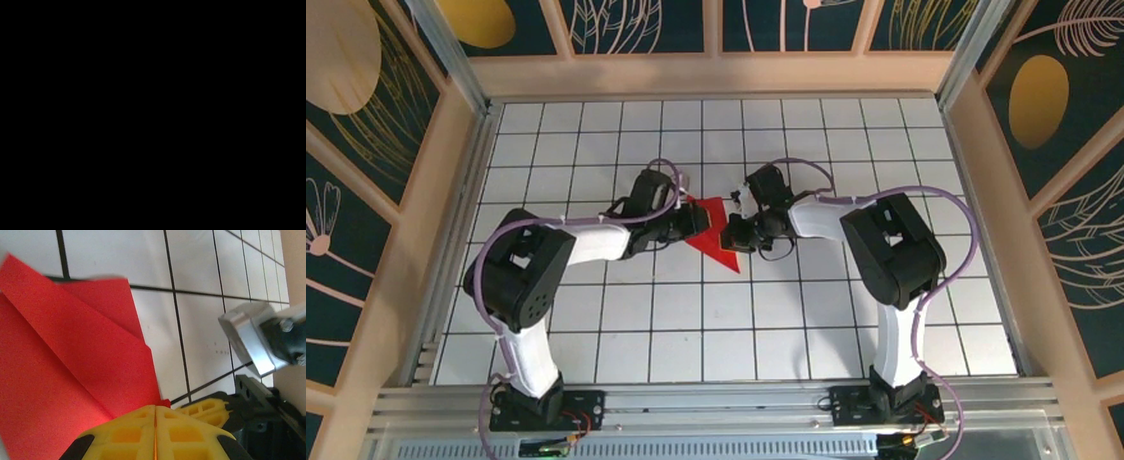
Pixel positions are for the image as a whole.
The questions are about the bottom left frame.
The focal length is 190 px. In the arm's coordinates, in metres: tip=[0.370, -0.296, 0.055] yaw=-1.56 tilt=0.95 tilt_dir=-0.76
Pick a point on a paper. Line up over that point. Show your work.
Paper: at (62, 354)
Going straight down, the gripper lands at: (109, 405)
Offset right in the image ~ -0.032 m
Offset up in the image ~ 0.030 m
Image right, in the arm's axes = (cos(yaw), sin(yaw)) = (cos(-1.56), sin(-1.56)) = (0.011, -1.000)
Image up, in the arm's axes = (-sin(yaw), cos(yaw)) = (1.000, 0.011)
Move = offset right * image right + offset up * image up = -0.032 * (0.011, -1.000) + 0.030 * (1.000, 0.011) = (0.030, 0.032) m
New position = tip + move = (0.370, -0.296) + (0.030, 0.032) = (0.400, -0.264) m
Distance to move = sqrt(0.030**2 + 0.032**2) = 0.044 m
Lined up to begin with (within 0.02 m)? 0.044 >= 0.02, so no
